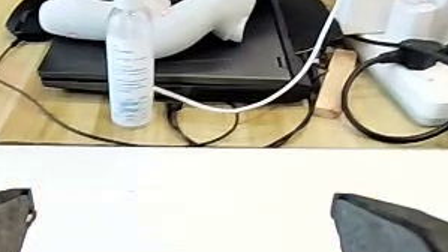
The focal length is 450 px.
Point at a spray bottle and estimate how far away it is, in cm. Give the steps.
Pixel: (131, 44)
Edges: (105, 42), (151, 40)
Size in the image = sqrt((151 - 105)^2 + (42 - 40)^2) = 46 px
Actual size ≈ 3.8 cm
Distance from the camera = focal length * actual size / size in the image = 450 * 3.8 / 46 = 37.2 cm
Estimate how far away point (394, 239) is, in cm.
7.3
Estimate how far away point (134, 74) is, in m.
0.38
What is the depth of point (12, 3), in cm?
68.9
